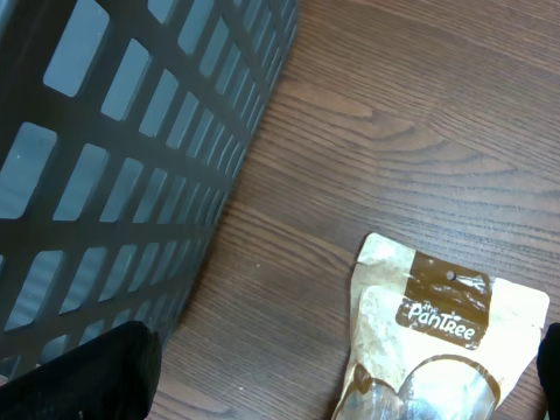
Operator: In image terms, is the dark plastic grid basket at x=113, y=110 left of the end effector? True or false?
Robot: True.
Operator: Side offset from my fingertips to the tan card-topped packet? No need to be exact.
Robot: Right 9 centimeters.
Operator: In the approach direction, what's the distance between the fingertips and the dark plastic grid basket? No need to be exact.
Robot: 6 centimeters.
Operator: how far ahead of the gripper tips is the tan card-topped packet along its axis
No need to be exact.
Robot: 16 centimeters.
Operator: To aim at the dark plastic grid basket, must I shift up or down in what my camera sees?
Robot: Up.
